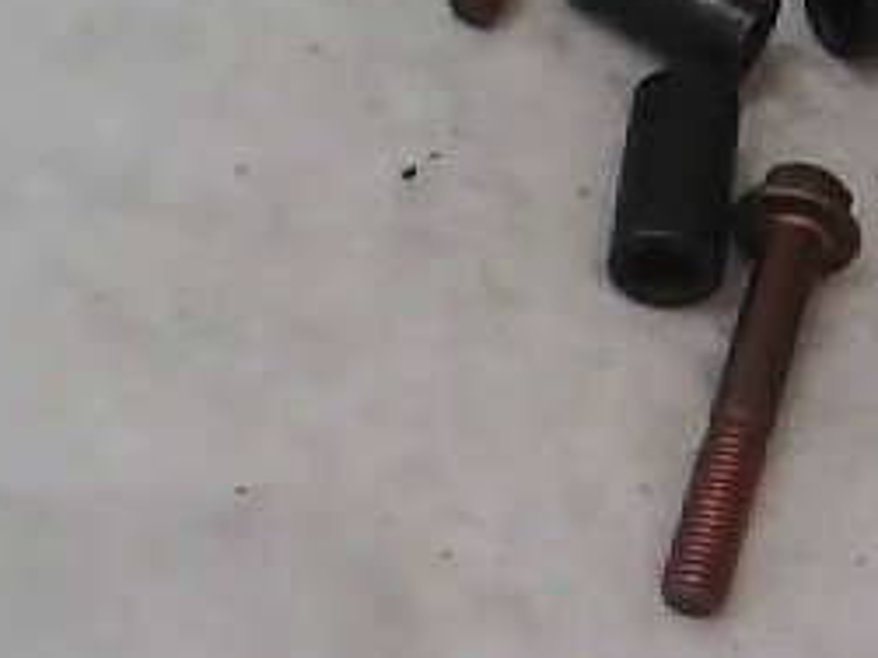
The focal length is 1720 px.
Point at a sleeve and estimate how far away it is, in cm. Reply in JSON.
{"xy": [680, 180], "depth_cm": 25.5}
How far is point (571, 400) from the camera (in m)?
0.250
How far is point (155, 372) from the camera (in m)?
0.241
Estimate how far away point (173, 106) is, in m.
0.263
